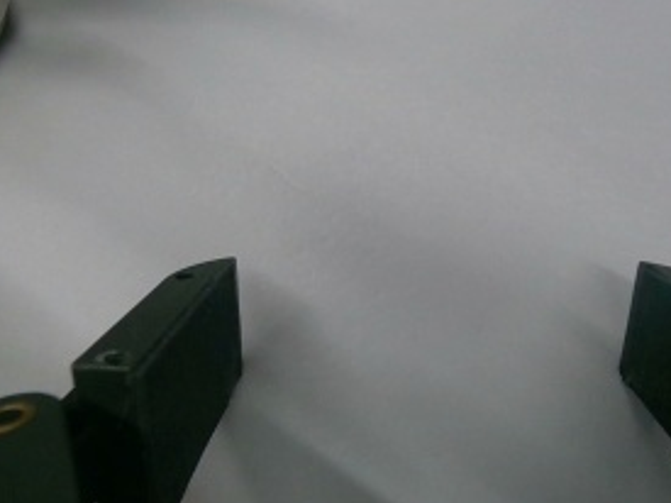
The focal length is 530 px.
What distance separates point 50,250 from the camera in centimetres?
12.1

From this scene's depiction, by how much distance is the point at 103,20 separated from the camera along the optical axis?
0.158 metres

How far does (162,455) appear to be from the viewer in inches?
2.56

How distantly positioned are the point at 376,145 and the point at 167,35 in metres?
0.071

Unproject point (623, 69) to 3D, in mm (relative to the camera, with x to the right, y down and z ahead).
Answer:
(78, -50, 137)

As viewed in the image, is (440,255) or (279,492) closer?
(279,492)

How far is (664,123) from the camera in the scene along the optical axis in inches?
5.02

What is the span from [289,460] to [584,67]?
0.124 meters

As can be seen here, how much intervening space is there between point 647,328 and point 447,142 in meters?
0.069

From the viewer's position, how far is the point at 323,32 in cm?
15.1

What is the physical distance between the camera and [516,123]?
0.130 m

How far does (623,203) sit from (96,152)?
0.412 feet

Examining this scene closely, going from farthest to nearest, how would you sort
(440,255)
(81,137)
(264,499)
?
(81,137) → (440,255) → (264,499)

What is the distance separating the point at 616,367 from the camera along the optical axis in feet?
0.323

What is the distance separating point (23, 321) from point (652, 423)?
4.89 inches

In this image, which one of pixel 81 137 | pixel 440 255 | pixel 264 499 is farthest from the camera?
pixel 81 137

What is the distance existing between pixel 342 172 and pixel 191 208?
36 millimetres

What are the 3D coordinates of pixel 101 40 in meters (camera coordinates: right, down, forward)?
(-0.065, -0.059, 0.154)

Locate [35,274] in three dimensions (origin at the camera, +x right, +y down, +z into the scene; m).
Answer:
(-0.063, 0.005, 0.118)

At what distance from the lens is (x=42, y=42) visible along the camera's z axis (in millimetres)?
155

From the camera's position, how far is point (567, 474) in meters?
0.090

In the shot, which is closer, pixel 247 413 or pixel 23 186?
pixel 247 413
